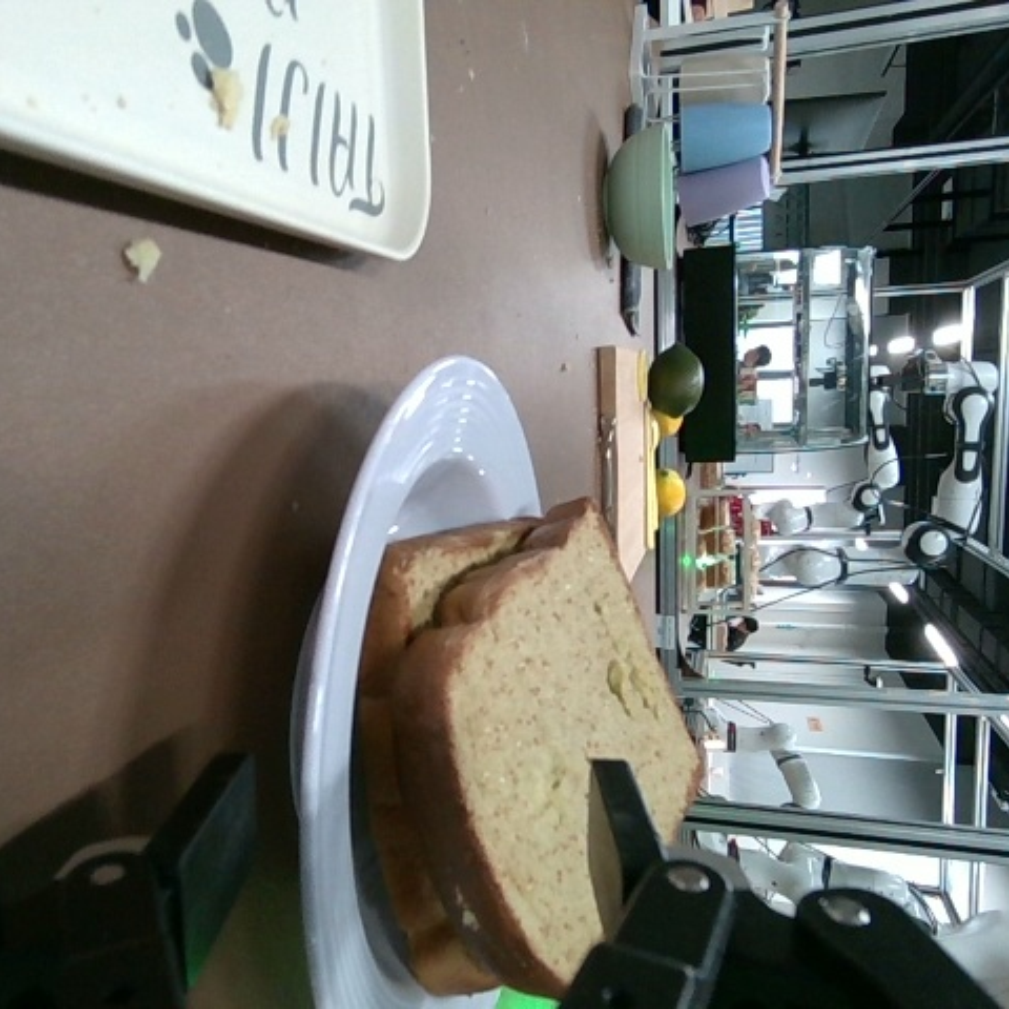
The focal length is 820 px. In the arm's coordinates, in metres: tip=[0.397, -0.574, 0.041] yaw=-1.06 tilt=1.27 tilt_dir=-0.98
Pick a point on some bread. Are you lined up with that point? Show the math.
Bread: at (534, 677)
Where the gripper would land, going straight down: (337, 812)
Error right in the image ≈ 0.067 m
Error up in the image ≈ 0.016 m
Image right, in the arm's axes = (cos(yaw), sin(yaw)) = (cos(-1.06), sin(-1.06)) = (0.489, -0.872)
Image up, in the arm's axes = (-sin(yaw), cos(yaw)) = (0.872, 0.489)
Move = error right · image right + error up · image up = 0.067 · (0.489, -0.872) + 0.016 · (0.872, 0.489) = (0.047, -0.051) m
New position = tip + move = (0.397, -0.574) + (0.047, -0.051) = (0.444, -0.625) m
Distance to move = √(0.047² + (-0.051)²) = 0.069 m
Lined up (within 0.02 m)? 0.069 ≥ 0.02, so no
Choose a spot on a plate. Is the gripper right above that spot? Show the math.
Plate: at (446, 463)
Where the gripper would land, going straight down: (337, 812)
Error right in the image ≈ 0.087 m
Error up in the image ≈ 0.077 m
Image right, in the arm's axes = (cos(yaw), sin(yaw)) = (cos(-1.06), sin(-1.06)) = (0.489, -0.872)
Image up, in the arm's axes = (-sin(yaw), cos(yaw)) = (0.872, 0.489)
Move = error right · image right + error up · image up = 0.087 · (0.489, -0.872) + 0.077 · (0.872, 0.489) = (0.110, -0.038) m
New position = tip + move = (0.397, -0.574) + (0.110, -0.038) = (0.507, -0.612) m
Distance to move = √(0.110² + (-0.038)²) = 0.116 m
Lined up (within 0.02 m)? 0.116 ≥ 0.02, so no
